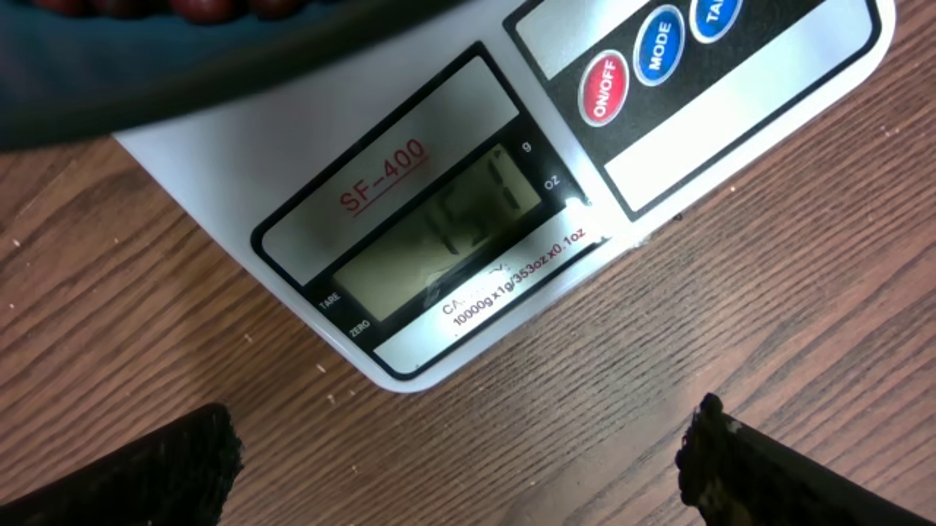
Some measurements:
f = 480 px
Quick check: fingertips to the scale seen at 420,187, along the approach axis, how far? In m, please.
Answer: 0.035 metres forward.
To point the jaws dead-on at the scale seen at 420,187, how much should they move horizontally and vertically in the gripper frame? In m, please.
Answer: The gripper should go 0.010 metres to the left and 0.040 metres up.
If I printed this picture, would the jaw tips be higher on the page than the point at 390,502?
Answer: Yes.
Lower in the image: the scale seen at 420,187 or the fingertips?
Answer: The fingertips are lower in the image.
